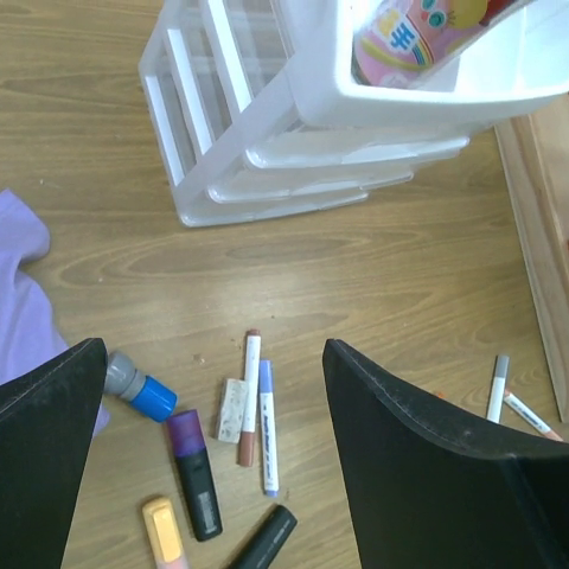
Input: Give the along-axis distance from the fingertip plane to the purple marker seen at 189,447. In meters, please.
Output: 0.064 meters
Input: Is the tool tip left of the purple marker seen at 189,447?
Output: no
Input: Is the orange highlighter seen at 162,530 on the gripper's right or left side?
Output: left
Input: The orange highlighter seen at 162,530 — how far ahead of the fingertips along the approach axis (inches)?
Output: 0.2 inches
